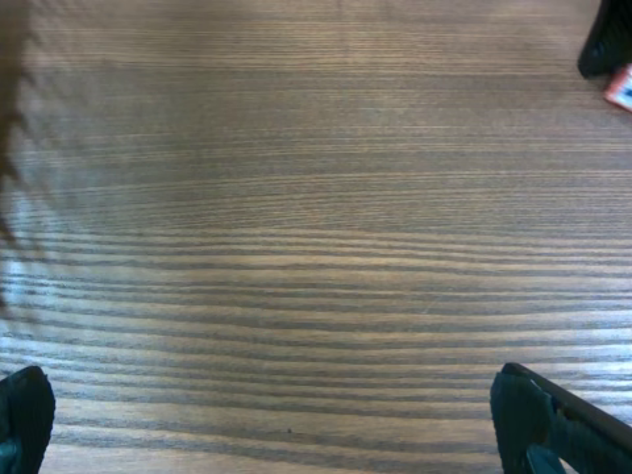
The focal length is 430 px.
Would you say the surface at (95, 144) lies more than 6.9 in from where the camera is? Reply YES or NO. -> YES
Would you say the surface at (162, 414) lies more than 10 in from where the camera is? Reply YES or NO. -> NO
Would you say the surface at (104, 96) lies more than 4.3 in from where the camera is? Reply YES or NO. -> YES
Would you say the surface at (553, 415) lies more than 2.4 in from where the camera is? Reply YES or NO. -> YES
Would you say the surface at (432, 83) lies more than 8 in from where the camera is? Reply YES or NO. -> YES
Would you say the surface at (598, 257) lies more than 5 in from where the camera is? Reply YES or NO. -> YES
